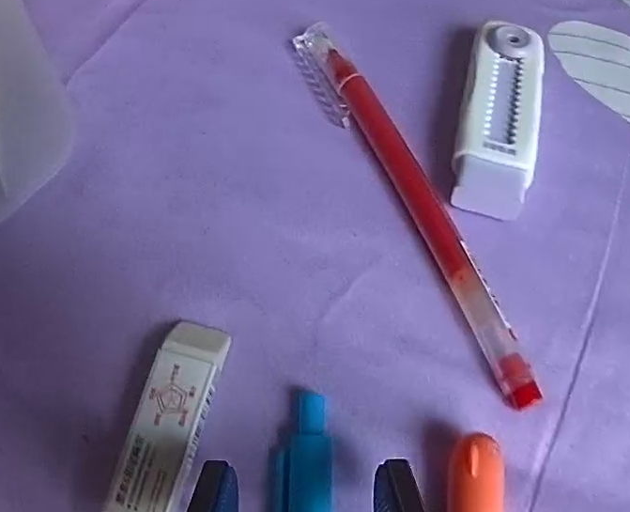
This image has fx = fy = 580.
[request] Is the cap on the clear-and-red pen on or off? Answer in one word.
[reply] On
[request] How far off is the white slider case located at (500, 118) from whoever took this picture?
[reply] Somewhere near 16.8cm.
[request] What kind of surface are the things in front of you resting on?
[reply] They are resting on a purple cloth-like covering with a few creases.
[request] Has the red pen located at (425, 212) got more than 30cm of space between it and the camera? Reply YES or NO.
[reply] NO
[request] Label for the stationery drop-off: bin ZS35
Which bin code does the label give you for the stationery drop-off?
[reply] ZS35
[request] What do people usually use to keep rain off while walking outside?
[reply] An umbrella
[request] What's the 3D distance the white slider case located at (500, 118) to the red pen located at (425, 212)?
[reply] Straight line: 4.0cm.
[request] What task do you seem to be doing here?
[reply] Picking up stationery items
